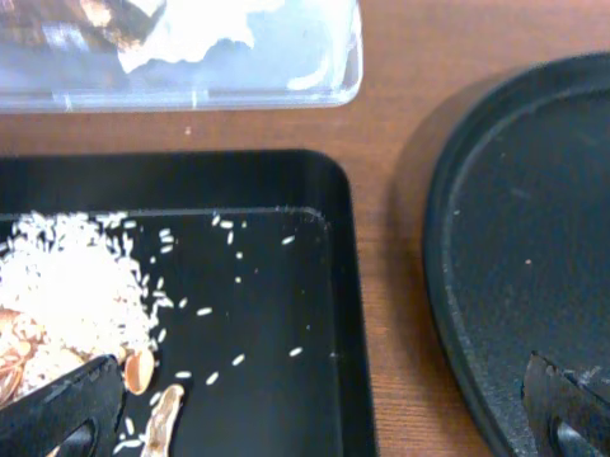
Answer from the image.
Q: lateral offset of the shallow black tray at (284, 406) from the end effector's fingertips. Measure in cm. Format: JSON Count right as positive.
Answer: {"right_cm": -1.9}
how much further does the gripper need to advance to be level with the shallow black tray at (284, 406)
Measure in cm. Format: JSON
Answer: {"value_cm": 6.2}
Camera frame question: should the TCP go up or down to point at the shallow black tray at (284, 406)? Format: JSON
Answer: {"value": "down"}
